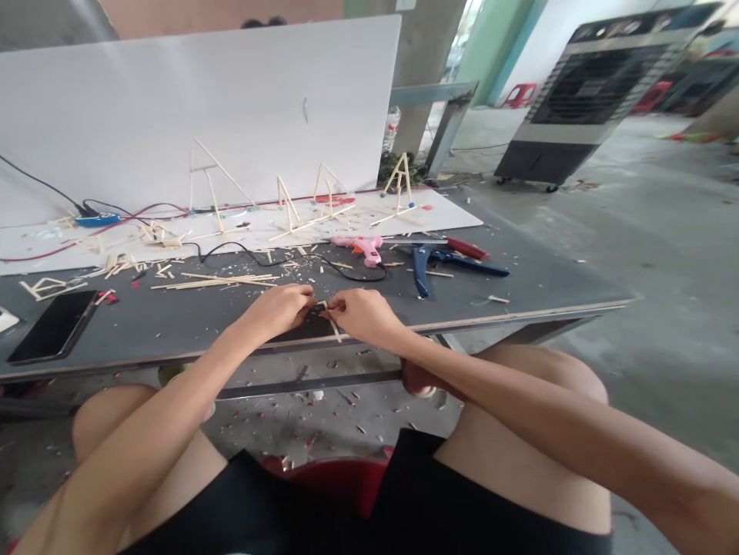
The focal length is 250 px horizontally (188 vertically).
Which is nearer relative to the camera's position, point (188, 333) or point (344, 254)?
point (188, 333)

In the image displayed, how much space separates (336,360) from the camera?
1.050m

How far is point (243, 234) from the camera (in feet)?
1.743

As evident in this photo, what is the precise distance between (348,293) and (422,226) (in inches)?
14.87

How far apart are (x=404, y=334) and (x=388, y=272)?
0.202 m

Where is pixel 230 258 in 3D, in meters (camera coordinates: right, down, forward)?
(-0.293, -0.053, 0.467)

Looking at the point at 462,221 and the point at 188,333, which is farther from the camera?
the point at 462,221

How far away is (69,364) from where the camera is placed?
253 millimetres

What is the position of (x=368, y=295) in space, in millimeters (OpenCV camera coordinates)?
(-4, 31, 327)

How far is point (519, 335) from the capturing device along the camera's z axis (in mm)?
681

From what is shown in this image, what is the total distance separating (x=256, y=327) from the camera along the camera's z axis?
0.909 ft

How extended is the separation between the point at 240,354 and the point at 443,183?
0.820 m

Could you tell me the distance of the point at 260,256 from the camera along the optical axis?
482mm

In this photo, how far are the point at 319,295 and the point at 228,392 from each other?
23.32 inches

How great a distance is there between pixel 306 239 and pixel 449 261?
0.951 feet

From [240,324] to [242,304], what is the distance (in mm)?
112

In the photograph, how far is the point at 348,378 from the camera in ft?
2.605

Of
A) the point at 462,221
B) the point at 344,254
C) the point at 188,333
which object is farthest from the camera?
the point at 462,221

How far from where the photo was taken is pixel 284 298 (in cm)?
30.0

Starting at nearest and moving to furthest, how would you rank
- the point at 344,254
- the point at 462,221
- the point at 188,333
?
1. the point at 188,333
2. the point at 344,254
3. the point at 462,221

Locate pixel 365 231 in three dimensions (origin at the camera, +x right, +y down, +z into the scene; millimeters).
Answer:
(-14, -142, 589)

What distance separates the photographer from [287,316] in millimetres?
300
